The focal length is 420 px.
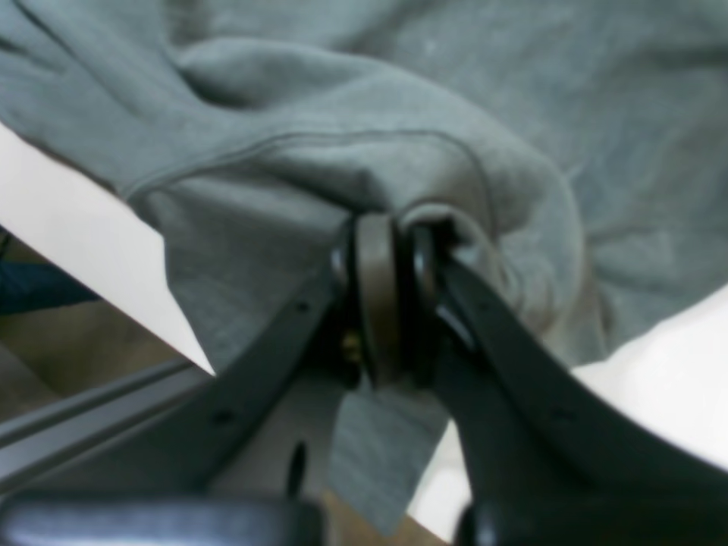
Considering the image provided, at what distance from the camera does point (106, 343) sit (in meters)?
1.303

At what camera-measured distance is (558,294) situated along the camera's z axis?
116 mm

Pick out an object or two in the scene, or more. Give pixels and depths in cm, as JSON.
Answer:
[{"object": "aluminium rail", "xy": [26, 440], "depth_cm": 27.8}]

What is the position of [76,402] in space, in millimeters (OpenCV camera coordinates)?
(-207, 94, 318)

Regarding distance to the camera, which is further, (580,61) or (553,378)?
(580,61)

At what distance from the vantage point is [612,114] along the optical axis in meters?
0.116

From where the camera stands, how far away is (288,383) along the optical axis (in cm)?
6.7

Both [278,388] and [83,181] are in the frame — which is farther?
[83,181]

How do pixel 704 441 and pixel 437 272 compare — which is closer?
pixel 437 272

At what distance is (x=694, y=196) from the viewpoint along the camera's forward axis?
0.359 ft

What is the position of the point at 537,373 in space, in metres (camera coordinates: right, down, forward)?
(0.027, 0.016, 0.063)

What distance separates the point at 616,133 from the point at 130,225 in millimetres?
217

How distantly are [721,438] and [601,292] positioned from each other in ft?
0.222

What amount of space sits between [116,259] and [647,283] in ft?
0.787

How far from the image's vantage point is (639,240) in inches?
4.52

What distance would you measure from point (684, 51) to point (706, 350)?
91 mm

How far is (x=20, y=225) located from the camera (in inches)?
9.94

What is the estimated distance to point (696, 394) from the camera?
0.419ft
